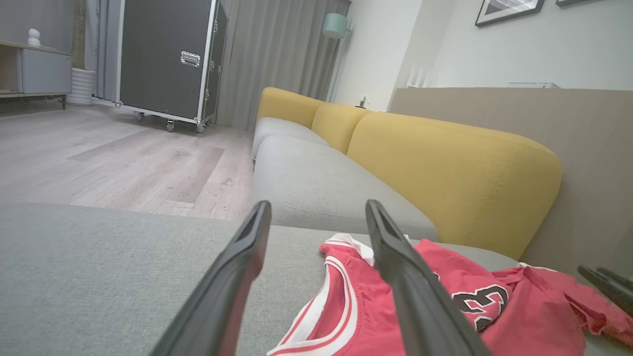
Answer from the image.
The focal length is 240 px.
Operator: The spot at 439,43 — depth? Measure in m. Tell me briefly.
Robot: It's roughly 1.81 m from the lens.
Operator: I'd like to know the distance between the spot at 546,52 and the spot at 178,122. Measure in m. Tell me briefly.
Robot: 3.03 m or so.
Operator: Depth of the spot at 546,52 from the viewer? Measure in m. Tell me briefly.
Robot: Around 1.08 m.
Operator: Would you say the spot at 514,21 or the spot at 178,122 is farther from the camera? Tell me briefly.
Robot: The spot at 178,122, by depth.
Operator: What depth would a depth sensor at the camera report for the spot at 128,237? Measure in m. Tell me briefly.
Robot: It's about 0.30 m away.
